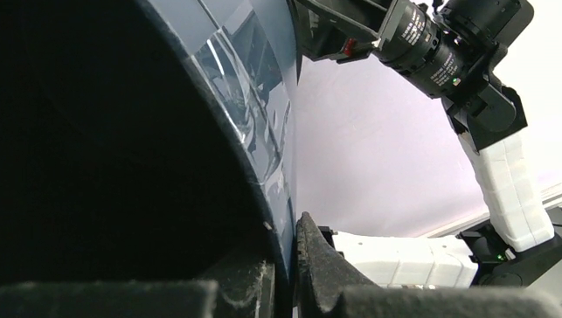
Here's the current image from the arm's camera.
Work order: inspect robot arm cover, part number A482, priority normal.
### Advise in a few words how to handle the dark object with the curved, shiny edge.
Grip its edge gently.

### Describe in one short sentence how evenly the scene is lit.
The lighting is uneven, with the left side almost black and the right side bright.

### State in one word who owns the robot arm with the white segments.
Unknown

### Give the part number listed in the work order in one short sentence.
The part number is A482.

### Depth to the wall at (x=384, y=152), please. In centimetres, please.
75.1 centimeters

### Tell me the distance from the viewpoint to the spot at (x=46, y=99). In centimetres, please.
20.8 centimeters

